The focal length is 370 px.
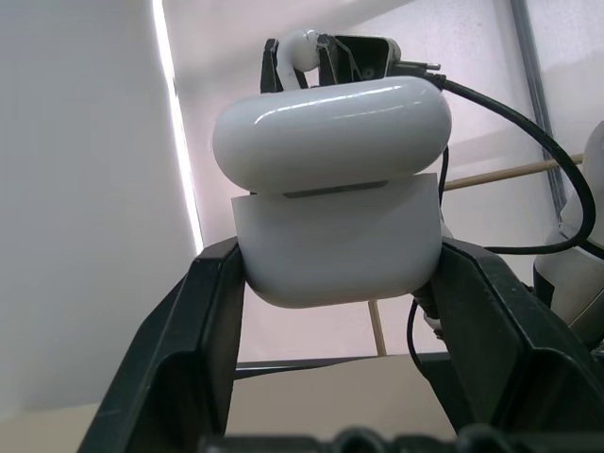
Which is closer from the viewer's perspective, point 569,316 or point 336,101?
point 336,101

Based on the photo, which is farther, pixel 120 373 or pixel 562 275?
pixel 562 275

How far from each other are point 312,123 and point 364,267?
35 millimetres

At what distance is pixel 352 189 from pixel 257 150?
24 mm

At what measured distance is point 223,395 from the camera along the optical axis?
71 mm

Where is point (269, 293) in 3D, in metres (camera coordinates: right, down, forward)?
(-0.008, 0.015, 0.089)

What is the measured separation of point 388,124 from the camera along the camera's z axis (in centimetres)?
7.2

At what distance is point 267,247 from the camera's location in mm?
86

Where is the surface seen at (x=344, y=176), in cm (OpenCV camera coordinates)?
(0.9, -1.1, 7.7)

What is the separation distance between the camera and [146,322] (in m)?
0.065

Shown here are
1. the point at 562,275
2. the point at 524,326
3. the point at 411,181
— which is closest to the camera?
the point at 524,326

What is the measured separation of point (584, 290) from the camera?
10.58 inches

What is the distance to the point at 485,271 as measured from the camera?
0.234ft

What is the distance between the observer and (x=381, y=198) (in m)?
0.084

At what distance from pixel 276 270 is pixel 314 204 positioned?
0.018 m

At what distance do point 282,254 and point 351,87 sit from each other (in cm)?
3.9

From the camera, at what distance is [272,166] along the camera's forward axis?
0.074 m

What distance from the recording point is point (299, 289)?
3.44 inches

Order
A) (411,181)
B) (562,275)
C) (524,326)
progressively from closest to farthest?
(524,326) < (411,181) < (562,275)

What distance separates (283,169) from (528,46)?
1.328 meters

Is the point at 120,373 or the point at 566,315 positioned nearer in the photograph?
the point at 120,373

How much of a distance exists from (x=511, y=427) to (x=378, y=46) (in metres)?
0.241

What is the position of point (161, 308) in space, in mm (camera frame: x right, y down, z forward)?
(-25, 14, 67)
